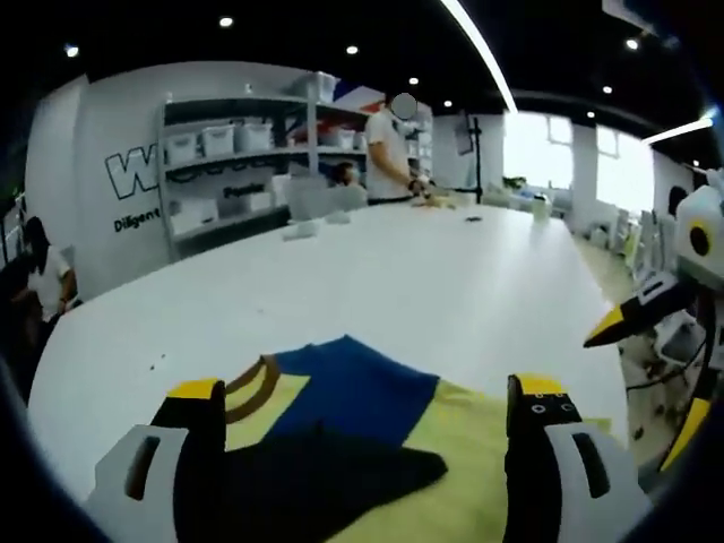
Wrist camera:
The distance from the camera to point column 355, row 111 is 245.5 centimeters.
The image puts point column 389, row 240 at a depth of 78.1 centimeters.
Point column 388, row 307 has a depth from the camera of 40.9 centimeters.
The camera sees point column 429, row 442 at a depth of 17.7 centimeters.
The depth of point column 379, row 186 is 164.0 centimeters.
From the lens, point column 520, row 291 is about 42.5 centimeters away.
